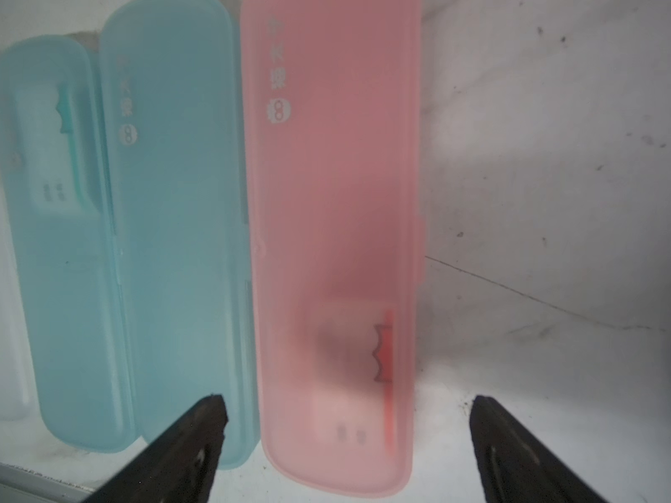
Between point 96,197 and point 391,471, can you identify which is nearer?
point 391,471

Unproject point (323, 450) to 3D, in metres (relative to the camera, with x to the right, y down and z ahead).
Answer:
(-0.005, 0.087, 0.132)

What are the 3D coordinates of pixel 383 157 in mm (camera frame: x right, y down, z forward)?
(20, -36, 114)

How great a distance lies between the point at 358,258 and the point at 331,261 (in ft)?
0.04

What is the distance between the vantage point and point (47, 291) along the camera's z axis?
0.578 feet

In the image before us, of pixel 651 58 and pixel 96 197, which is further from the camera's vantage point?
pixel 96 197

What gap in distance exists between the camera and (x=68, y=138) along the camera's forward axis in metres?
0.16

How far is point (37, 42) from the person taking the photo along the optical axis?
16.0 centimetres

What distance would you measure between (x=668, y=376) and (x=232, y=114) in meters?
0.21

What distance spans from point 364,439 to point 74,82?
224mm

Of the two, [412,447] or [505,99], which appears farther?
[412,447]

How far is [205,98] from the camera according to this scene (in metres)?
0.14

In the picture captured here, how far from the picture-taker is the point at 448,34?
113 mm

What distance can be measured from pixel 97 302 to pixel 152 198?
0.07 m

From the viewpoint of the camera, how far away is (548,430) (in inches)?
4.67

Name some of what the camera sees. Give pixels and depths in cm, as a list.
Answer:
- teal case (174, 218): 14.8 cm

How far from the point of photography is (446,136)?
0.385 feet

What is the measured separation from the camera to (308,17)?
0.383 feet
